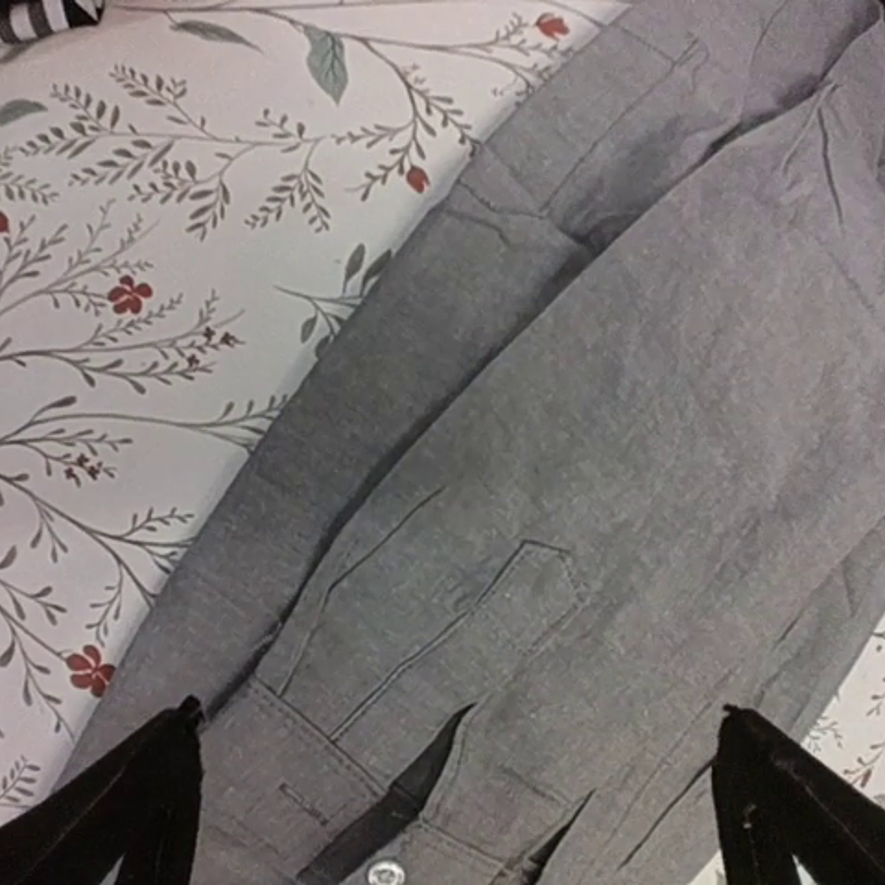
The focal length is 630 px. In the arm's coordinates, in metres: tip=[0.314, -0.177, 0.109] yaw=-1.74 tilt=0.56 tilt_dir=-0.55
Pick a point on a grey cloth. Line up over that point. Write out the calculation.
Grey cloth: at (598, 483)
Spot straight below the gripper: (383, 617)
Offset right in the image: about 0.074 m
Offset up in the image: about 0.042 m
Image right, in the arm's axes = (cos(yaw), sin(yaw)) = (cos(-1.74), sin(-1.74)) = (-0.168, -0.986)
Image up, in the arm's axes = (-sin(yaw), cos(yaw)) = (0.986, -0.168)
Move = offset right * image right + offset up * image up = 0.074 * (-0.168, -0.986) + 0.042 * (0.986, -0.168) = (0.029, -0.080) m
Goal = tip + move = (0.314, -0.177) + (0.029, -0.080) = (0.343, -0.257) m
Distance to move = sqrt(0.029^2 + (-0.080)^2) = 0.085 m
Lined up before the move (within 0.02 m)? 0.085 >= 0.02, so no
